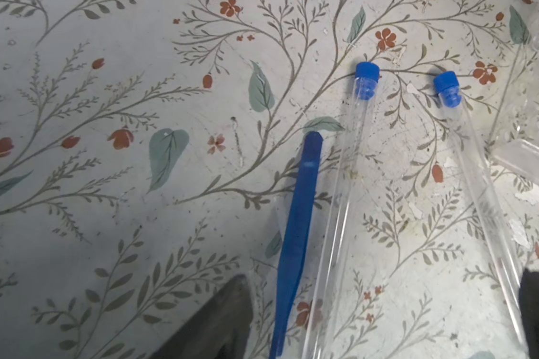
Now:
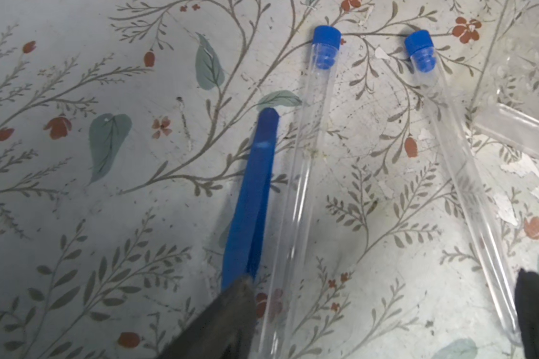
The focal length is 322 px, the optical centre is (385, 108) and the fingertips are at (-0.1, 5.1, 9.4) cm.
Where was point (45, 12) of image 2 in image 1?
[115, 33]
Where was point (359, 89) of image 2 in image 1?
[393, 119]
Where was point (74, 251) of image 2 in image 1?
[130, 255]
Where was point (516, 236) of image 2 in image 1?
[529, 258]
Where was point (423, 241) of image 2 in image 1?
[448, 259]
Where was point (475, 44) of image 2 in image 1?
[492, 86]
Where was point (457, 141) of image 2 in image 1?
[478, 170]
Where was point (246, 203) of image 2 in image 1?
[295, 218]
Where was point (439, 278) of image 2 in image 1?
[462, 294]
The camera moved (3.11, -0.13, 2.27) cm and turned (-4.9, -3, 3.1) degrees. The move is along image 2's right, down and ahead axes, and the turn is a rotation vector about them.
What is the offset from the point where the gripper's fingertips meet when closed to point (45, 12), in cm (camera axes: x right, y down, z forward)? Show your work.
In image 1: (115, 33)
Lens distortion: small
With the camera's turn undone = (115, 33) rotated by (4.9, 3, -3.1) degrees = (133, 21)
Shift in x = 133 − 45 = 88 px
Pixels from centre = 133 − 385 = -252 px
Depth = (focal length × move right − pixels from centre × move ahead) ÷ shift = (322 × 3.11 − (-252) × 2.27) ÷ 88 = (1001.42 − (-572.04)) ÷ 88 = 1573.46 ÷ 88 = 17.9 cm
Right of the camera ≈ -19.0 cm
Down from the camera ≈ -5.0 cm
Offset = (right, down, depth) − fingertips = (-19.0, -5.0, 17.9) − (-0.1, 5.1, 9.4) = (-18.9, -10.1, 8.5) cm
Would closing now pinch that exact spot? no
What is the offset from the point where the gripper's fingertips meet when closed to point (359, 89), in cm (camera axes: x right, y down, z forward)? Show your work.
In image 1: (393, 119)
Lens distortion: small
With the camera's turn undone = (393, 119) rotated by (4.9, 3, -3.1) degrees = (410, 91)
Shift in x = 410 − 359 = 51 px
Pixels from centre = 410 − 385 = 25 px
Depth = (focal length × move right − pixels from centre × move ahead) ÷ shift = (322 × 3.11 − 25 × 2.27) ÷ 51 = (1001.42 − 56.75) ÷ 51 = 944.67 ÷ 51 = 18.5 cm
Right of the camera = (x − centre x) × depth ÷ focal length = (359 − 385) × 18.5 ÷ 322 = -1.5 cm
Down from the camera = (y − centre y) × depth ÷ focal length = (89 − 108) × 18.5 ÷ 322 = -1.1 cm
Offset = (right, down, depth) − fingertips = (-1.5, -1.1, 18.5) − (-0.1, 5.1, 9.4) = (-1.4, -6.2, 9.1) cm
Would closing now pinch that exact spot? no
